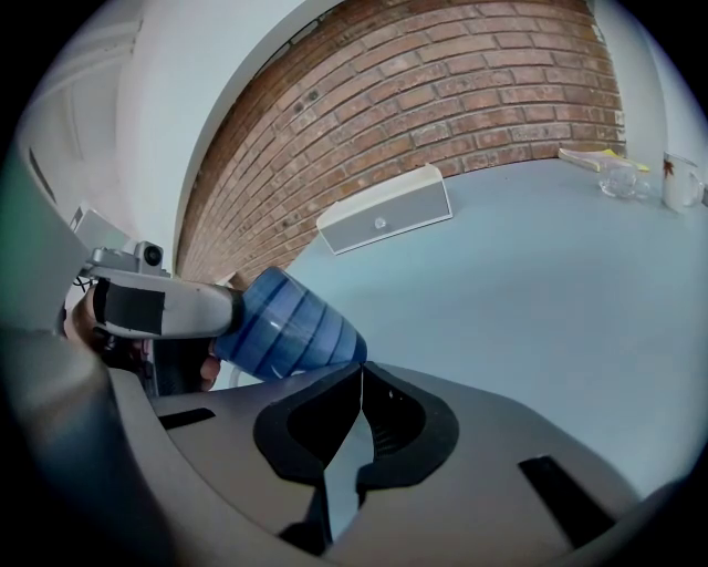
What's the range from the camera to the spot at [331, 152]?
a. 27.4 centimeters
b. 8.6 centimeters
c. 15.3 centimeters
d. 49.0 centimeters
d.
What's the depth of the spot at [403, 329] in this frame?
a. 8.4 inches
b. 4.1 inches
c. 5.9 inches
c.
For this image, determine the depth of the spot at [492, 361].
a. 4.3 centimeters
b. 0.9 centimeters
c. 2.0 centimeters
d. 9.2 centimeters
d.
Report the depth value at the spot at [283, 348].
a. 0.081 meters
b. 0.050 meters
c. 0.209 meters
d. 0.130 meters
a.
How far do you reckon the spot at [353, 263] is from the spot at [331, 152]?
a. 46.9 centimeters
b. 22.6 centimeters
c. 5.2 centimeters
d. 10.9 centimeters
a.
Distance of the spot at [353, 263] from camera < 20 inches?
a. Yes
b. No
a.
